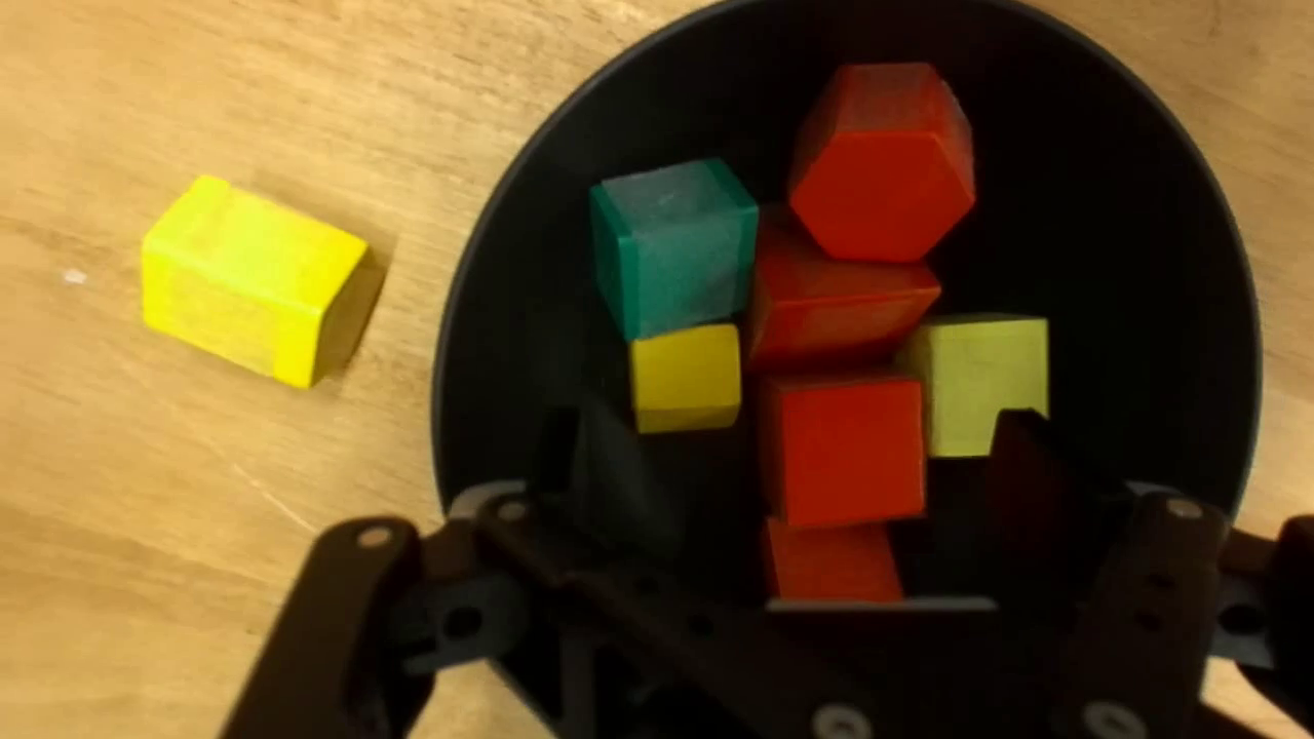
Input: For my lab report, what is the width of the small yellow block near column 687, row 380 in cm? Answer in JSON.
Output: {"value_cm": 2.8}
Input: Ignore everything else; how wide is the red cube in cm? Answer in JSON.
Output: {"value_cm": 4.1}
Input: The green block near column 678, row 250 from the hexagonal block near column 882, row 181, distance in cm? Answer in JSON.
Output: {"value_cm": 4.7}
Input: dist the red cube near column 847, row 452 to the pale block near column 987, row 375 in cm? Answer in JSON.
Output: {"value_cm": 4.0}
